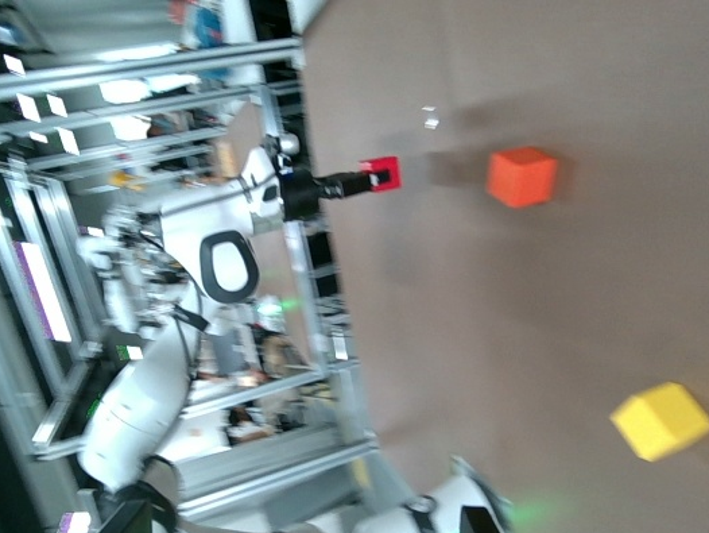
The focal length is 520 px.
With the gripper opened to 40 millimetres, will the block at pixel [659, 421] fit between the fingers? no
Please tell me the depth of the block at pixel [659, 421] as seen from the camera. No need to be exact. 476 millimetres
